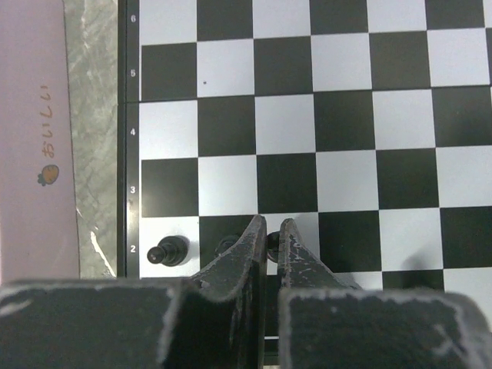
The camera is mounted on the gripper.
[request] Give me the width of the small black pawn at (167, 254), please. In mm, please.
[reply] 15 millimetres
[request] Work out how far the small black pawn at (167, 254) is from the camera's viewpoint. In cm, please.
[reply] 16.3 centimetres
